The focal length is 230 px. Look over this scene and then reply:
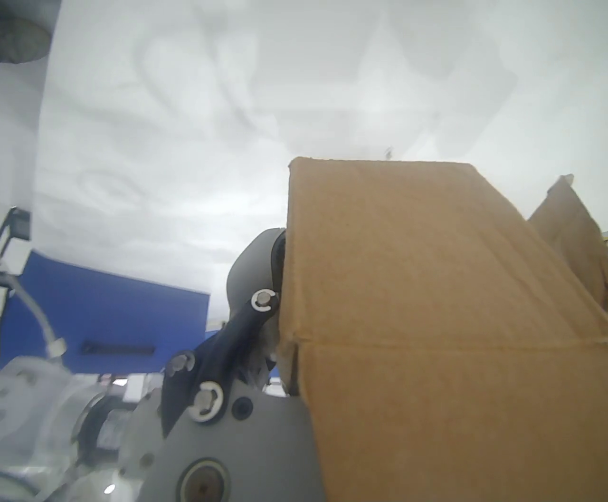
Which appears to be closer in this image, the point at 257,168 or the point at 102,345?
the point at 257,168

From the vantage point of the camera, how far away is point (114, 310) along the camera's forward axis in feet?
1.49

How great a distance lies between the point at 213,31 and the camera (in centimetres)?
11.2

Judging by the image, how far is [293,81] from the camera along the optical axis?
0.14m

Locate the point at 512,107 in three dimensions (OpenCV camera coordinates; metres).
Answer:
(0.156, -0.103, 0.149)

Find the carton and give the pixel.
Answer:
(418, 294)

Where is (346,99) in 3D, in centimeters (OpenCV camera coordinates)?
(3.4, -10.0, 14.8)

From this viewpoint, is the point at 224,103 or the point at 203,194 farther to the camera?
the point at 203,194

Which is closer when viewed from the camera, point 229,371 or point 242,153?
point 229,371

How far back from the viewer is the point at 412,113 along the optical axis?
157 mm

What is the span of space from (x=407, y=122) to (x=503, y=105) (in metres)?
0.07

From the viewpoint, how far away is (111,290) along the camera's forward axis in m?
0.45

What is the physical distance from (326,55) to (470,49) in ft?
0.27

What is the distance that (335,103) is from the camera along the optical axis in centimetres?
15.1

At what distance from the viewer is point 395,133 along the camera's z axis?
0.565 feet

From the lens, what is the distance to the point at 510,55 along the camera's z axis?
0.12m

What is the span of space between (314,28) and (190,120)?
99 millimetres

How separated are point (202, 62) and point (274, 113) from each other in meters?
0.05
